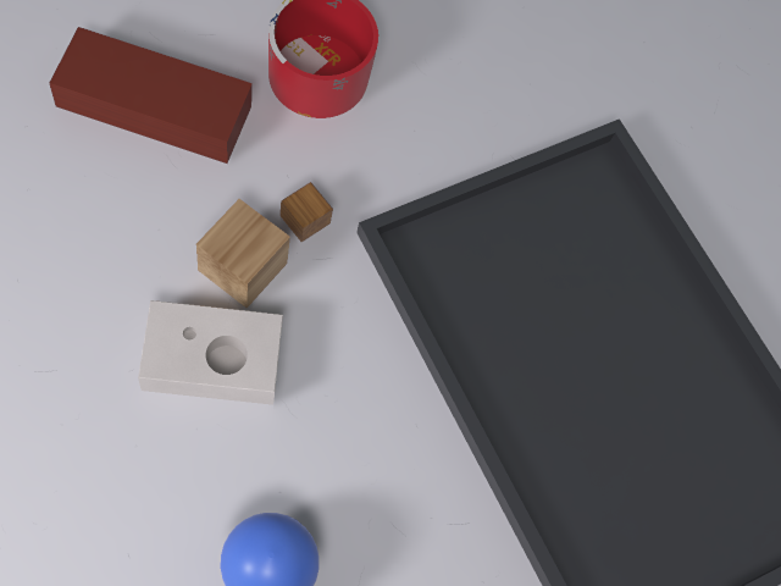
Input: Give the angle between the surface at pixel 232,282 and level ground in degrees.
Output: approximately 90 degrees
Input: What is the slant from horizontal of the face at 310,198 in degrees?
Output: approximately 0 degrees
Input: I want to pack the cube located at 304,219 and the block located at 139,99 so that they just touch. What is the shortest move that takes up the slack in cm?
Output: approximately 4.7 cm
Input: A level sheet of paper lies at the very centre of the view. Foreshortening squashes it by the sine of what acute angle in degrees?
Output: approximately 66 degrees
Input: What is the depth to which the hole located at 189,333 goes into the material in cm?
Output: approximately 0.5 cm
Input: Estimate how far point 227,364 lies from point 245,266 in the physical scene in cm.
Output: approximately 5.6 cm
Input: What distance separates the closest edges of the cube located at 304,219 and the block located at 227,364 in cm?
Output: approximately 5.6 cm
